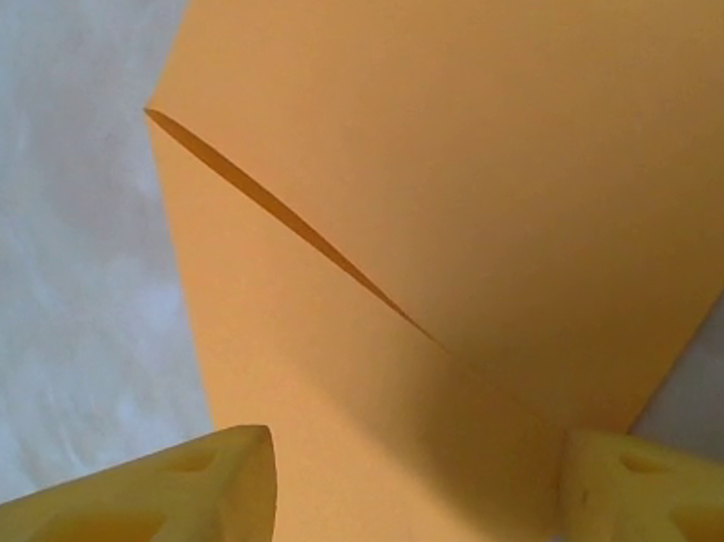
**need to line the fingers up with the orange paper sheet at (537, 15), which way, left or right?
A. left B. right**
B. right

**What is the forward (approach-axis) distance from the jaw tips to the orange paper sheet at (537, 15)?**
0.027 m

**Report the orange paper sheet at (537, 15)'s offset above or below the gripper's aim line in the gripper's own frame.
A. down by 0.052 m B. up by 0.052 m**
B. up by 0.052 m

